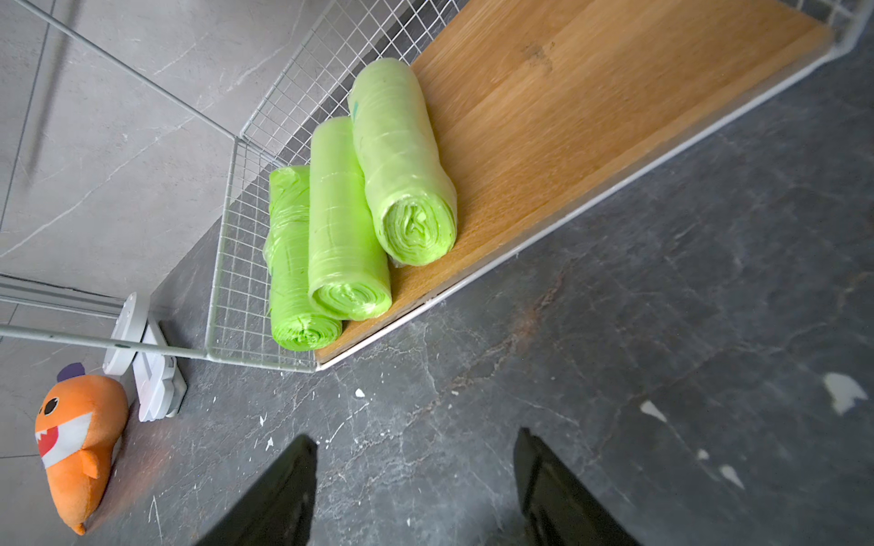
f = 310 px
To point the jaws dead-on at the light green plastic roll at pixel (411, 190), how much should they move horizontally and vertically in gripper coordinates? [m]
0.006m to the left and 0.056m up

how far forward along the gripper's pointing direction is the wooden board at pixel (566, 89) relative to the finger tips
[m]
approximately 0.120m

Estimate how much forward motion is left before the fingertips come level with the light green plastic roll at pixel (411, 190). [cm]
approximately 8.2cm

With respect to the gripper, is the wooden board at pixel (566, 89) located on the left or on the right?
right

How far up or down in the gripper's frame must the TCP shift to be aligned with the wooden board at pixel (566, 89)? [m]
0.097m up

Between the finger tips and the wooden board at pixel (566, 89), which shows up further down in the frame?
the finger tips

